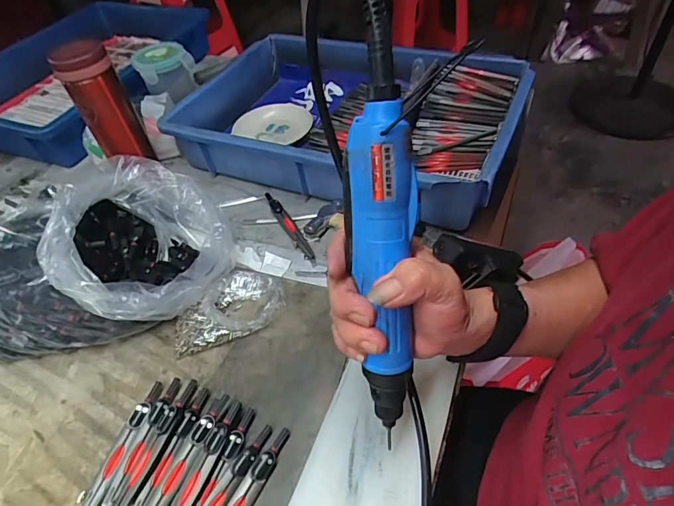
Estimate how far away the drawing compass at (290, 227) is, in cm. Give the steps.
Endpoints: (265, 193), (315, 262)
Physical span: about 10.3 cm
Span in pixels = sqrt((315 - 265)^2 + (262 - 193)^2) = 85 px
Focal length: about 440 px
Distance = focal length * physical span / span in pixels = 440 * 10.3 / 85 = 53.3 cm
